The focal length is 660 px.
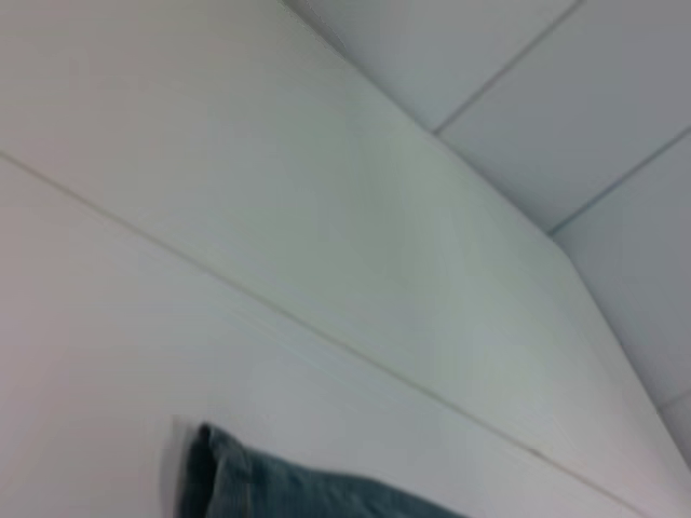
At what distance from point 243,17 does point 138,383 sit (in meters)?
0.53

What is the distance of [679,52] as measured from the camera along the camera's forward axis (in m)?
1.00

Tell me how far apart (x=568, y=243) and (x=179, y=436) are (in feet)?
3.56

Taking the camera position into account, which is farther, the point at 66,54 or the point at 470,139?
the point at 470,139

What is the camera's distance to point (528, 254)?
1.02 meters

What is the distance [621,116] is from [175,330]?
954 mm

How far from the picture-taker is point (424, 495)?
39.3cm

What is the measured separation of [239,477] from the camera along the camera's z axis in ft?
0.92

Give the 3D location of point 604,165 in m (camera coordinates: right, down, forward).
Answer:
(0.456, -0.167, 1.137)

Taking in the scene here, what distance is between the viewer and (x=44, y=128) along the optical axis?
0.35m

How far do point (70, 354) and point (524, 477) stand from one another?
1.226ft

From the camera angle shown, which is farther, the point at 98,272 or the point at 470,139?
the point at 470,139

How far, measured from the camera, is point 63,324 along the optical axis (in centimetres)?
27.6

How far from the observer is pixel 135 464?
0.26 metres

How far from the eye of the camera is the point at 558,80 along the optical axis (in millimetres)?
1005

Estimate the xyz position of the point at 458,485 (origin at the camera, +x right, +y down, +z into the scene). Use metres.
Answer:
(0.078, 0.145, 0.431)

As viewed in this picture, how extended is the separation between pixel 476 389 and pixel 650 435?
0.45 m

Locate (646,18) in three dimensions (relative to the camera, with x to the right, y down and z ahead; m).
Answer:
(0.444, -0.352, 0.956)

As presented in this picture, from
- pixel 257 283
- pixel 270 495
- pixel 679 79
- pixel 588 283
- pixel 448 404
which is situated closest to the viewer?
pixel 270 495

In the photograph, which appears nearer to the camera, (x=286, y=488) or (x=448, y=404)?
(x=286, y=488)

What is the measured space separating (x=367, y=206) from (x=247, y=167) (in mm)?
168

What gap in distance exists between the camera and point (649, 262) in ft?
3.69

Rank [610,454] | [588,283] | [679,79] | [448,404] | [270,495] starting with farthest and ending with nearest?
[588,283] > [679,79] > [610,454] > [448,404] > [270,495]
